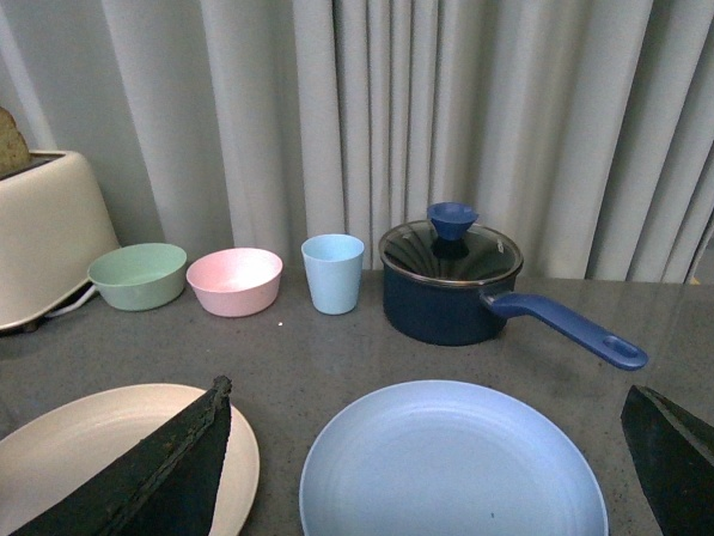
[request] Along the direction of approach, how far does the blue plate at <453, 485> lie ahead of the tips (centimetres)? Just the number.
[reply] 17.8
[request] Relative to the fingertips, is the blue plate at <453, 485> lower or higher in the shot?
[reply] lower
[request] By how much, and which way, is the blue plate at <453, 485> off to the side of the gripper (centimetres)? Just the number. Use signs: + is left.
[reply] -4.8
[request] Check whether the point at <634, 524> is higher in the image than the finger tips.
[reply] no
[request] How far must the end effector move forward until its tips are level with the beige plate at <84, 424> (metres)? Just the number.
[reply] 0.225
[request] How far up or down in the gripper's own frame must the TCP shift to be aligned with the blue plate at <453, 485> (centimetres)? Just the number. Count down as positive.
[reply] 25.5
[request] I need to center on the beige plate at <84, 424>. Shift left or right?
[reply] left
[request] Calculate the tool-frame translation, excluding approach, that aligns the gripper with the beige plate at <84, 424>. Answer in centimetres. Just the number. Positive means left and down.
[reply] (27.2, 23.9)
